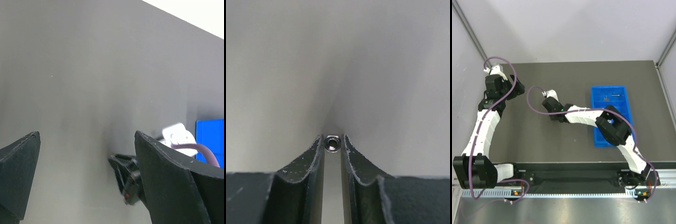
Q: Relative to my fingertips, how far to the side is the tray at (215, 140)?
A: right: 12.2 inches
